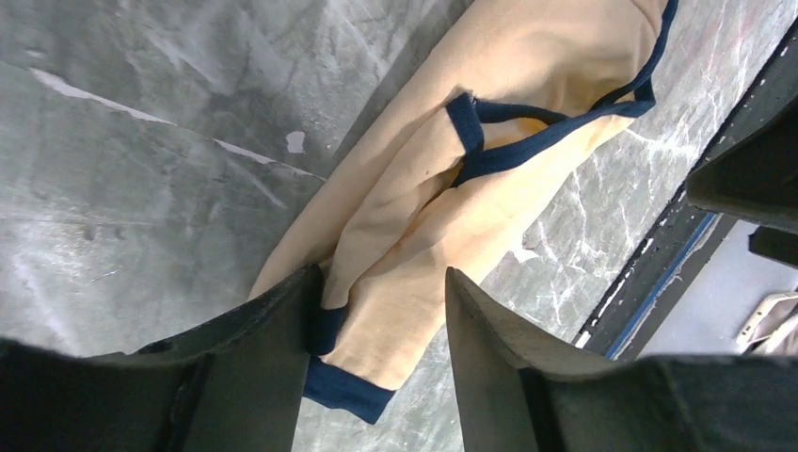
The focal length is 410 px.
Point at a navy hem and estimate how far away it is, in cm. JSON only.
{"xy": [339, 390], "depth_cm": 15.6}
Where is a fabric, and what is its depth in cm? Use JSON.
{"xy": [527, 87], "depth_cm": 14.6}
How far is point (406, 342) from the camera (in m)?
0.16
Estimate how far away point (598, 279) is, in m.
0.28
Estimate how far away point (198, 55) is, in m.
0.10
